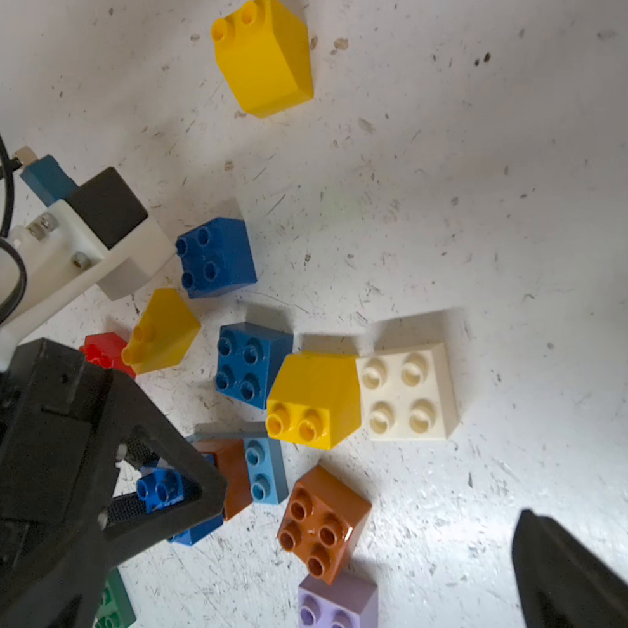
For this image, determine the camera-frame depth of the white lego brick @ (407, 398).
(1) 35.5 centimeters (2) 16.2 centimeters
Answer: 2
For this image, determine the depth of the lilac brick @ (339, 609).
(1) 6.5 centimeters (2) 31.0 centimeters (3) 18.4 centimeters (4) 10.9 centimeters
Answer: 3
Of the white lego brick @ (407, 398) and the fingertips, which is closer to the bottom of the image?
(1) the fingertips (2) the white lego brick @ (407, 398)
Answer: 1
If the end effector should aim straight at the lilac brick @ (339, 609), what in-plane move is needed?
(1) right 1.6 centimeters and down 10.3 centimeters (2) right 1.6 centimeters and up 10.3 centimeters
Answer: 1
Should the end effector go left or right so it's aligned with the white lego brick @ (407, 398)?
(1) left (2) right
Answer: 2
